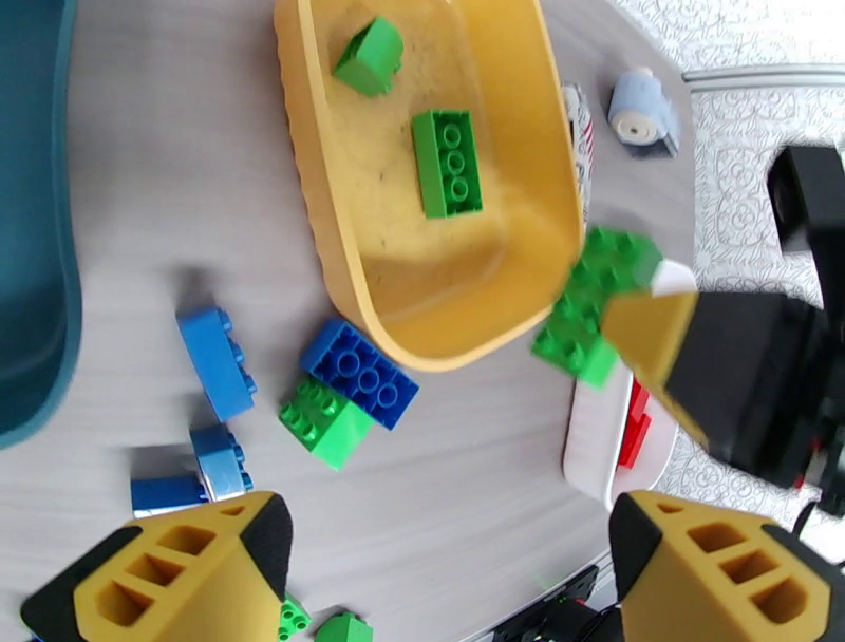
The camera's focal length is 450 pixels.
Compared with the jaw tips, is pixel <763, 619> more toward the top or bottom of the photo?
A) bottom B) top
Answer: A
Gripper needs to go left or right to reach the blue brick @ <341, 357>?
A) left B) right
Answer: A
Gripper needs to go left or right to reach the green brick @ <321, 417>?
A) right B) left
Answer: B
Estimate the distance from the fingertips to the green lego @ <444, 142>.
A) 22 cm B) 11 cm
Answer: A
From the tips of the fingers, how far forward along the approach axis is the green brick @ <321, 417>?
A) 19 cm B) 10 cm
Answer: B
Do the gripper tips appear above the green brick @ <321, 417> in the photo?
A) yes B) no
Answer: B
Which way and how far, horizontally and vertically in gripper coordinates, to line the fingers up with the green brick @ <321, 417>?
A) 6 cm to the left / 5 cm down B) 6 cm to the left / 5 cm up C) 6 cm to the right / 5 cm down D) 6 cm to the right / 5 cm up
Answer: A
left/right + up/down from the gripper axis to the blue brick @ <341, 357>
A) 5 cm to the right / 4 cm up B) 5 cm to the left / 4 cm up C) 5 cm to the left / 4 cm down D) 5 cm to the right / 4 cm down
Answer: C
